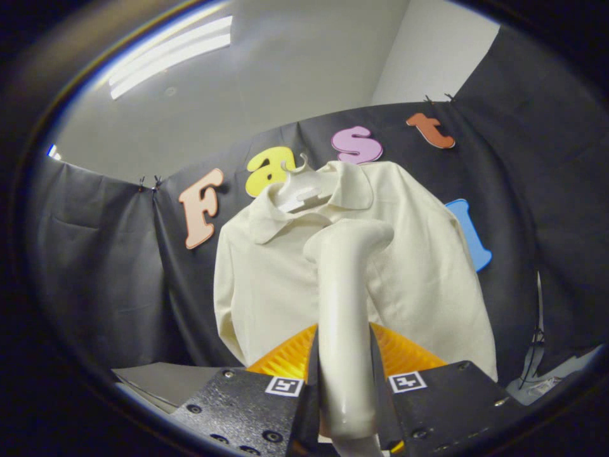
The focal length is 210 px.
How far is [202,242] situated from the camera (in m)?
0.750

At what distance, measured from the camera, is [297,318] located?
278 millimetres

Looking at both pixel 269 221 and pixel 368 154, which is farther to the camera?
pixel 368 154

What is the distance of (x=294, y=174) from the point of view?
0.415m

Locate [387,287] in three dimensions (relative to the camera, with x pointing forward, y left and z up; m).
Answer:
(0.272, -0.118, -0.099)

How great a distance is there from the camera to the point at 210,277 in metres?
0.708

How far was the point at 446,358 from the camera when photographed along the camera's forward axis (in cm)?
19.5

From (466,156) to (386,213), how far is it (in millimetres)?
744

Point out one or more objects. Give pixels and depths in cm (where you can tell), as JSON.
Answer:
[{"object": "cream polo shirt", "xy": [310, 278], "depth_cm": 30.0}, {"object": "white hanger", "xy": [303, 190]}, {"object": "garment steamer", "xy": [344, 317], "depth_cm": 11.2}]

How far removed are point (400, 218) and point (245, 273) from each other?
27.9 centimetres

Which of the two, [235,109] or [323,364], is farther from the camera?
[235,109]

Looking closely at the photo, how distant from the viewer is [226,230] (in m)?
0.390

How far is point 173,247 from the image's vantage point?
776 millimetres

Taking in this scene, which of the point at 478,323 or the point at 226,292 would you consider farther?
the point at 226,292

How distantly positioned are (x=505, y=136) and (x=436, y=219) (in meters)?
0.883

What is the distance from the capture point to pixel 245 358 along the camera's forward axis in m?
0.275

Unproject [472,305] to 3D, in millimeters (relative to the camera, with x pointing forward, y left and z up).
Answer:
(217, -247, -135)

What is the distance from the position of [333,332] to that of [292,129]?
99.2cm
